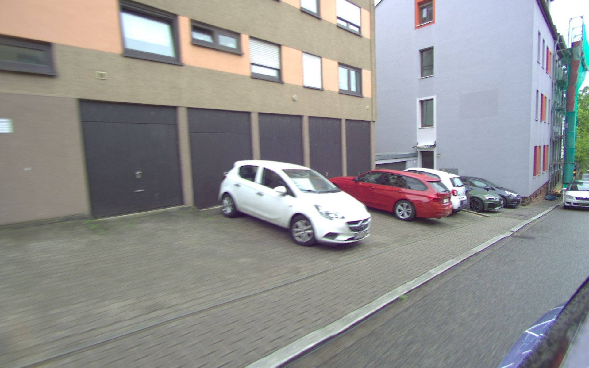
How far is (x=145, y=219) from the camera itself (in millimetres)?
7080

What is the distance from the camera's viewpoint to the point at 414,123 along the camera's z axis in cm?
2089

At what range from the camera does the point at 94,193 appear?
271 inches

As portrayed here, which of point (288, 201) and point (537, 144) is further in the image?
point (537, 144)

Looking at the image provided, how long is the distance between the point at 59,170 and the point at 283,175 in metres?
4.68

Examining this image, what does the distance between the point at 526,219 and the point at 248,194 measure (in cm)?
1053

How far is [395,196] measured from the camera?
966 centimetres

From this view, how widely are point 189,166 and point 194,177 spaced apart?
36cm

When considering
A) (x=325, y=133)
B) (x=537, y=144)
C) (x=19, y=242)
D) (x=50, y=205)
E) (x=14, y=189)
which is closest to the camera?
(x=19, y=242)

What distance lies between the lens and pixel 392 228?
804 cm

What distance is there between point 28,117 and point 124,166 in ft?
6.42

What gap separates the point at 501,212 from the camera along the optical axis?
13.0 m

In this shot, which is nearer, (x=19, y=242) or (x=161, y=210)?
(x=19, y=242)

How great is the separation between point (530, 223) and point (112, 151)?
520 inches

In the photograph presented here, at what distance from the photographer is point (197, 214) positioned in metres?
7.68

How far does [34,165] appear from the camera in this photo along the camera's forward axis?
609 cm

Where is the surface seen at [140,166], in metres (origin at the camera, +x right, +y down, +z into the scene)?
(-3.74, -0.33, 7.56)

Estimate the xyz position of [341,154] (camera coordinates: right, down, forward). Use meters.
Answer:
(2.24, -1.12, 13.43)

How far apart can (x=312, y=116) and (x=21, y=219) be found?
359 inches

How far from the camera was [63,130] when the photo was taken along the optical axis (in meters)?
6.39

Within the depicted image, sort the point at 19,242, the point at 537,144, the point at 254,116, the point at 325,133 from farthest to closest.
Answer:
the point at 537,144 > the point at 325,133 > the point at 254,116 > the point at 19,242

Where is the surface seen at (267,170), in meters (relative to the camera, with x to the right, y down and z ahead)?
(-0.54, -0.22, 7.31)

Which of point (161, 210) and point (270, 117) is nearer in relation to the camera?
point (161, 210)
